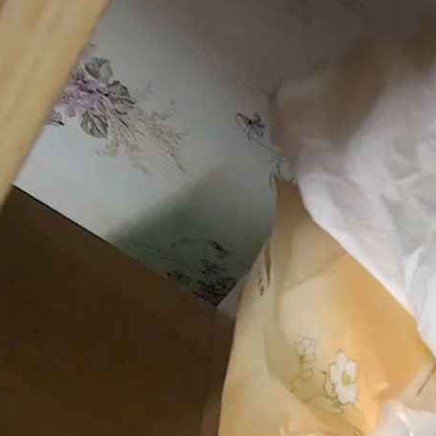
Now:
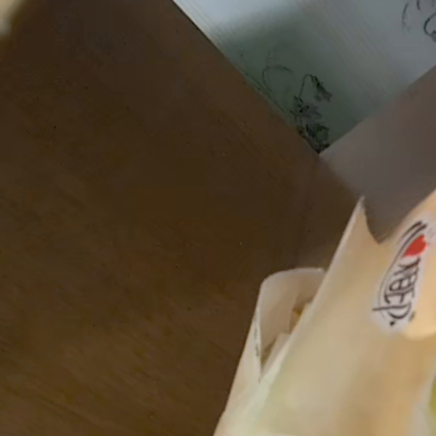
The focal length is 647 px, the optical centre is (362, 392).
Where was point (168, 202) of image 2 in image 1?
[87, 376]
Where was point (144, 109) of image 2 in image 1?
[60, 312]
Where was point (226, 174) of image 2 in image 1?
[134, 343]
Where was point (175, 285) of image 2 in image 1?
out of view
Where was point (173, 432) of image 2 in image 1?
out of view
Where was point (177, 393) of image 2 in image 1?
out of view
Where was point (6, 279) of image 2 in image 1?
out of view
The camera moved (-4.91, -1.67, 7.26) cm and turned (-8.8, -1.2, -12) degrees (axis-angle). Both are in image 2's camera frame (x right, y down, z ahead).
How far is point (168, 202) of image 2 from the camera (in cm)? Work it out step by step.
Match in image 1: (87, 376)
Lens distortion: small, but non-square pixels can throw off triangulation
Depth ~ 26.7 cm
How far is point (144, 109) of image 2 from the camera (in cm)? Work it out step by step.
Match in image 1: (60, 312)
Lens distortion: small, but non-square pixels can throw off triangulation
Depth ~ 27.2 cm
